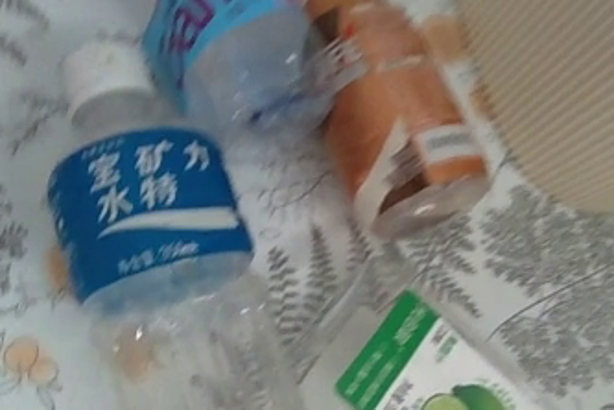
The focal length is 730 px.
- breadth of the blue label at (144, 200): 0.058 m
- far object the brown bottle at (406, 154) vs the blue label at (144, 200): the brown bottle
